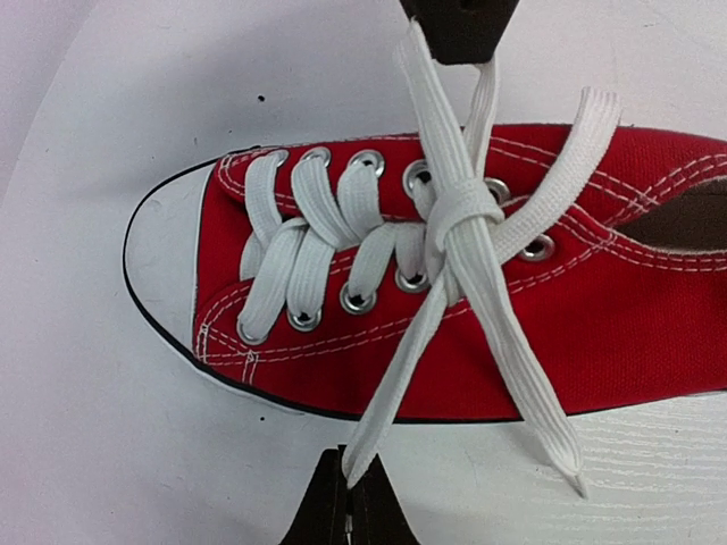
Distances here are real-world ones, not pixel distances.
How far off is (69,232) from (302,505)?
0.849 feet

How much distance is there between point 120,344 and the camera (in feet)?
0.588

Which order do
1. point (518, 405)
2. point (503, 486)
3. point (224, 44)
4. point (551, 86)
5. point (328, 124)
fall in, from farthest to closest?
point (224, 44) > point (328, 124) > point (551, 86) > point (503, 486) > point (518, 405)

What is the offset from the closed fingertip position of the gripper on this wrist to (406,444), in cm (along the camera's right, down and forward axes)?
(1.8, 0.9, 2.7)

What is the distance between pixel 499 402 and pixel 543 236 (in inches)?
1.64

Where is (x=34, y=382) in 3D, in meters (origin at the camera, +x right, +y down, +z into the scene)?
(-0.237, 0.087, 0.211)

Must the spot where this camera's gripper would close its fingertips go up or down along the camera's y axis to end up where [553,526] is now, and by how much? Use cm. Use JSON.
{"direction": "down", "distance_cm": 3.5}

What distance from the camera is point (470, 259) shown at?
7.3 centimetres

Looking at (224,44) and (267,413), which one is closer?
(267,413)

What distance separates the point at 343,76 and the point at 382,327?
0.123 meters

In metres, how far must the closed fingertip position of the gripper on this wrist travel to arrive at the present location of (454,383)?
0.034

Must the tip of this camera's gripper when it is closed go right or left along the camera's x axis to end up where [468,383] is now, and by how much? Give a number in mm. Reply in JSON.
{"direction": "right", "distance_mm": 29}

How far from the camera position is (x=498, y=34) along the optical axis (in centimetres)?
7.9

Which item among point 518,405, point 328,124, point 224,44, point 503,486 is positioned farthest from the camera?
point 224,44

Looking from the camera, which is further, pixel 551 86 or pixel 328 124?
pixel 328 124

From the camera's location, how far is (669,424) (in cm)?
9.0

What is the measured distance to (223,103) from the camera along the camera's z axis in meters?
0.191

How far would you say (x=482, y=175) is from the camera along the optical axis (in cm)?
7.6

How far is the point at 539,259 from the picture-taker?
3.23 inches

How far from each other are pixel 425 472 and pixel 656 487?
8.3 centimetres

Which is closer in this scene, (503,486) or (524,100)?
(503,486)

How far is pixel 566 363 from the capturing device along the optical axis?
80 mm

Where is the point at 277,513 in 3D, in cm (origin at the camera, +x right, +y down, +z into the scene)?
(-3.0, 9.8, 13.0)

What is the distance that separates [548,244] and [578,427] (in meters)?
0.068

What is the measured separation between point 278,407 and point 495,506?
0.286 ft

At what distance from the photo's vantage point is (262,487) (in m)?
0.135

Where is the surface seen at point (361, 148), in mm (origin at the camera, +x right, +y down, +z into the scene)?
(2, -30, 95)
